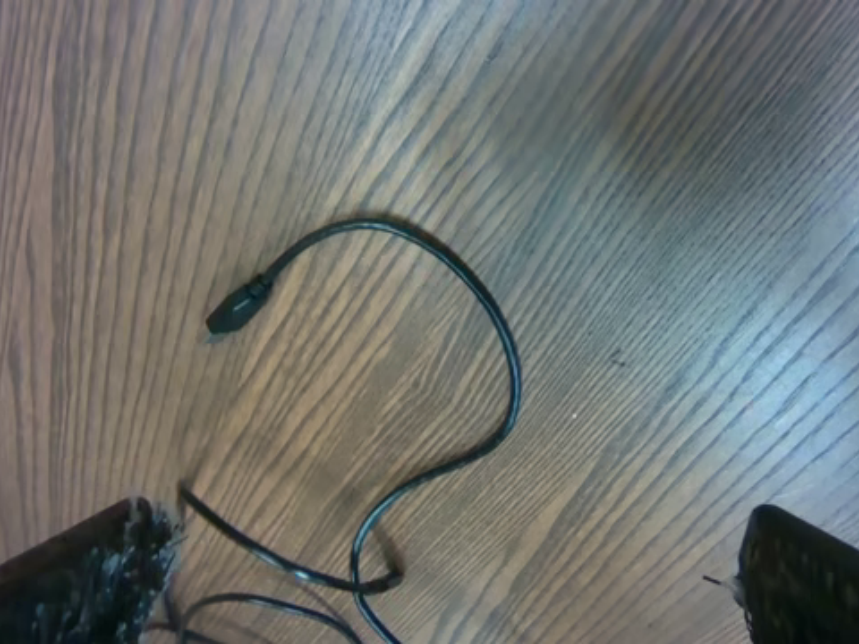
from the fingertips, is the black plug under 9.5 cm away
No.

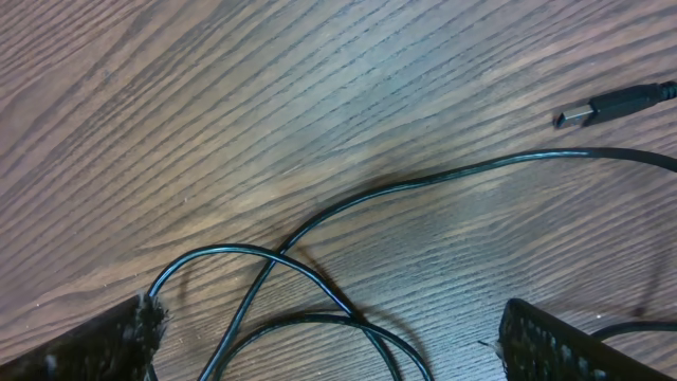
from the fingertips, is the black plug @ (619, 104) under 12 cm away
No.

